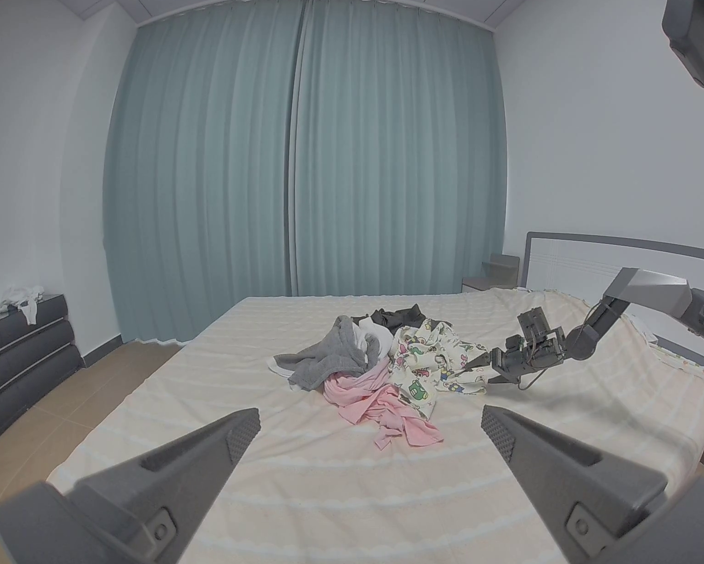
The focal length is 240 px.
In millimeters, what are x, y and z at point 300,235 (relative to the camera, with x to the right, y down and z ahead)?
(-352, -319, 1588)

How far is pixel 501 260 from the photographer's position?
175.2cm

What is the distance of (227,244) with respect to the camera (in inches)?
61.32

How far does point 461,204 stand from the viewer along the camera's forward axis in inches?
67.15

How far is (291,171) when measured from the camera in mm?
1504

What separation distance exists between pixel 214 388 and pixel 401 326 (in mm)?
541

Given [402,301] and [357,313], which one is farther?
[402,301]

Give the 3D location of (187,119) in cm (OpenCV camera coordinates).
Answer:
(-120.8, -118.2, 133.8)

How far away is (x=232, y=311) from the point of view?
116.1 centimetres

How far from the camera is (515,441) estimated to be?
64 millimetres

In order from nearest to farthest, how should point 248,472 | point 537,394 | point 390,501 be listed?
point 390,501 → point 248,472 → point 537,394

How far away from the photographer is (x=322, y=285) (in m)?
1.68

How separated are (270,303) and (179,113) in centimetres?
159.5

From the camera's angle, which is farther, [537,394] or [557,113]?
[557,113]

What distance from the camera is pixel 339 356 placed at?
49.1cm

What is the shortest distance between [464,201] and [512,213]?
1.451 feet

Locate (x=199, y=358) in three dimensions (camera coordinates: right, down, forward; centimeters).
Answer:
(-49.4, 24.1, 67.2)

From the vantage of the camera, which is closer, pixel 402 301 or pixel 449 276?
pixel 402 301

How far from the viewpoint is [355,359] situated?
498 millimetres

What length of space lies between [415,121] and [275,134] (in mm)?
1003

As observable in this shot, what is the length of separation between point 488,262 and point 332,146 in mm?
1560

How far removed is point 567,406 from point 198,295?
81.11 inches

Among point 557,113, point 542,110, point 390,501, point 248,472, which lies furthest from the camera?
point 542,110
